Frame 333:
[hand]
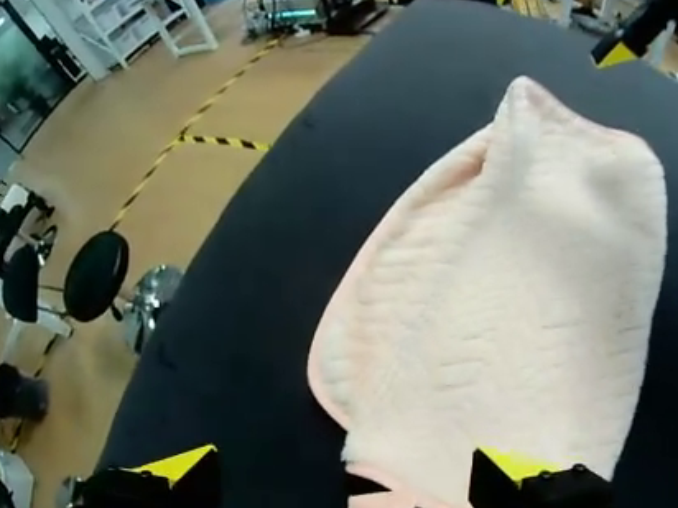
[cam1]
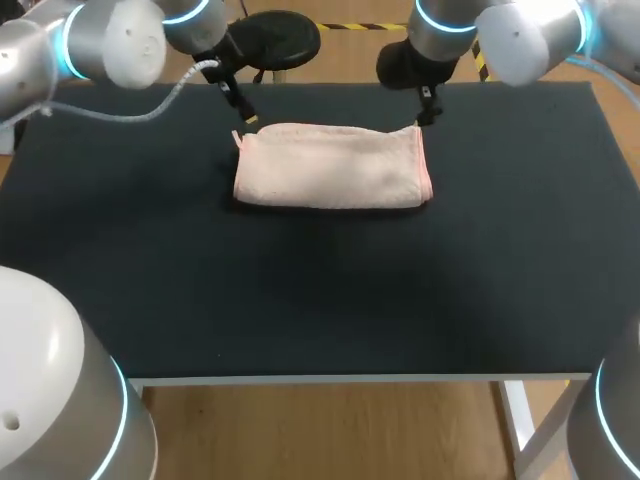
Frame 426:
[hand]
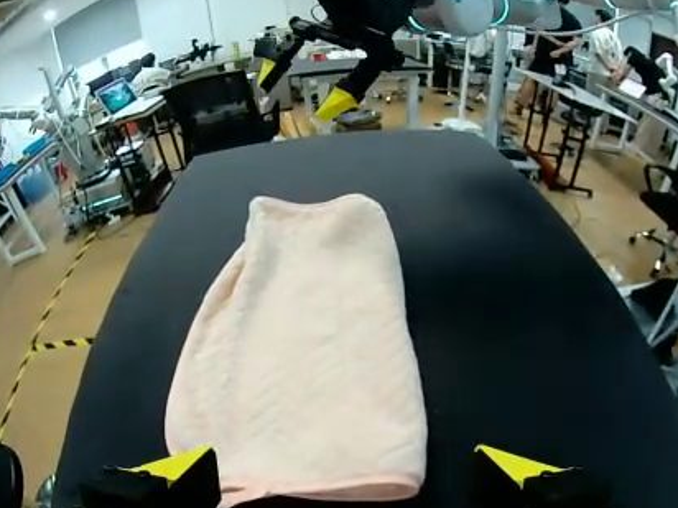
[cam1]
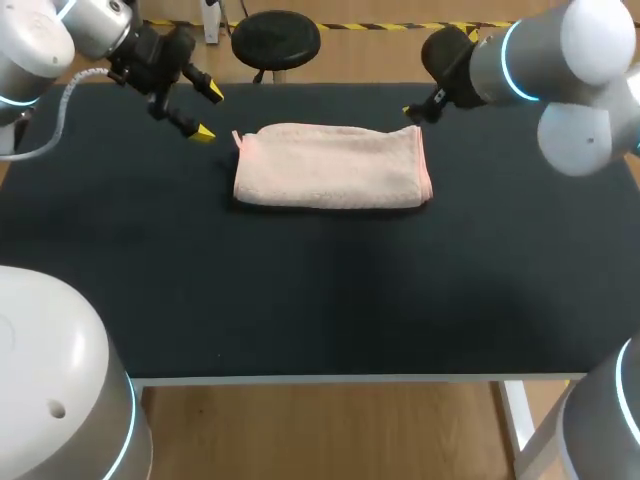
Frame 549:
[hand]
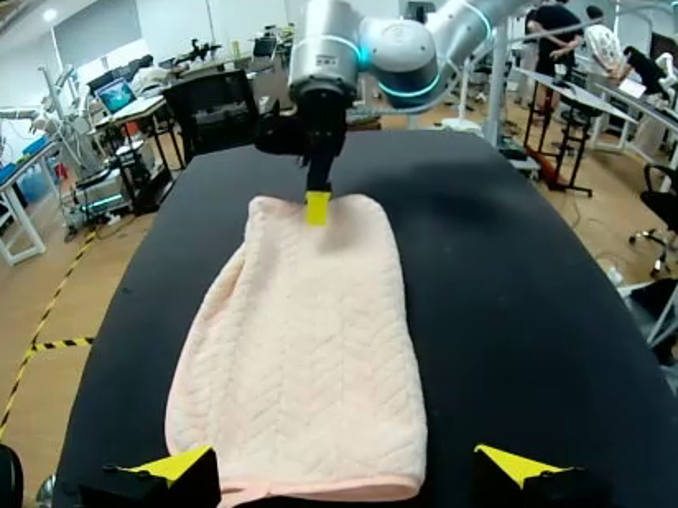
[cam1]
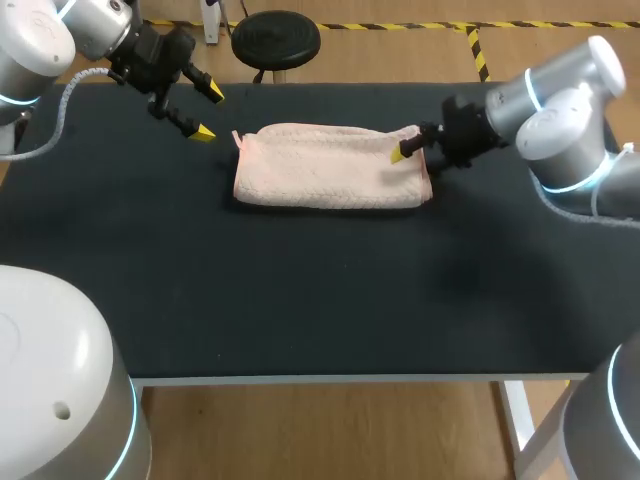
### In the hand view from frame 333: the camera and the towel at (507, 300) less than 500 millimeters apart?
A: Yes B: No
A

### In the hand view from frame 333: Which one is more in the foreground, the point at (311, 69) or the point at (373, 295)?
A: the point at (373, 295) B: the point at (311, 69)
A

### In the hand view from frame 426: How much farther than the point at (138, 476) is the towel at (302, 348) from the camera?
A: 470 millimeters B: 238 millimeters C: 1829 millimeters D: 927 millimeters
B

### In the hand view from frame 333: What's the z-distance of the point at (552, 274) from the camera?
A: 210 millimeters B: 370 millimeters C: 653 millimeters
A

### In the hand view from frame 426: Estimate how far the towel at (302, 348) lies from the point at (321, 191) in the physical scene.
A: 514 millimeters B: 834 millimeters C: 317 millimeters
C

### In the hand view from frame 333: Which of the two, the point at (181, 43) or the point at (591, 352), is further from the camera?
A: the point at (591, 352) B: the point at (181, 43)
B

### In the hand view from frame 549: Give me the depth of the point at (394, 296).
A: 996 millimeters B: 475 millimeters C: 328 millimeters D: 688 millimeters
C

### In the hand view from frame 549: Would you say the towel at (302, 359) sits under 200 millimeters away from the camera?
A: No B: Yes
A

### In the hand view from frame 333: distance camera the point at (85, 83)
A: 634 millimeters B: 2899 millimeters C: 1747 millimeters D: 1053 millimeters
B

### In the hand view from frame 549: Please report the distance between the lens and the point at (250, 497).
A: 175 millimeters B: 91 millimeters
A

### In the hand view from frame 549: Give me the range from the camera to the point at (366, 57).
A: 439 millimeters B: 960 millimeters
A

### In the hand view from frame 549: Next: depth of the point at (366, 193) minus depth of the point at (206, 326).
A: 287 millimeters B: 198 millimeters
B

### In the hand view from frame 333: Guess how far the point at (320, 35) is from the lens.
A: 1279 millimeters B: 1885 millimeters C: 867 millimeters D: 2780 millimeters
B

